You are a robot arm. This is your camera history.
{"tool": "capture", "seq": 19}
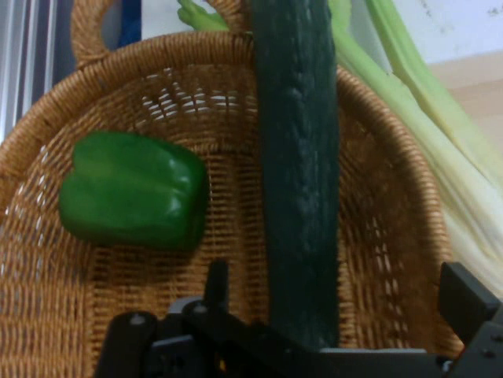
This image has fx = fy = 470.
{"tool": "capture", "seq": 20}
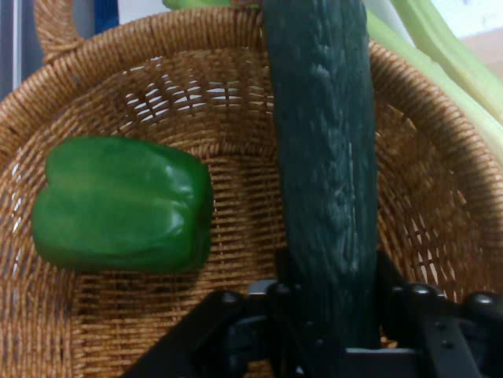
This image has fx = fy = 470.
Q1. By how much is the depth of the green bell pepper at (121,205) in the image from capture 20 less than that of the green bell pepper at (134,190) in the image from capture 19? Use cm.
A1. 4.9 cm.

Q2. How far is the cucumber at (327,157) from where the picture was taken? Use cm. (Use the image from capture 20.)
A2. About 14.6 cm.

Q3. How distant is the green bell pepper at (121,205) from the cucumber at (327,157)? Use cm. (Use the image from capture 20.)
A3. About 11.0 cm.

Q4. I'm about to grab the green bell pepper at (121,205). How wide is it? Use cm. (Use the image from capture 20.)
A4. About 8.4 cm.

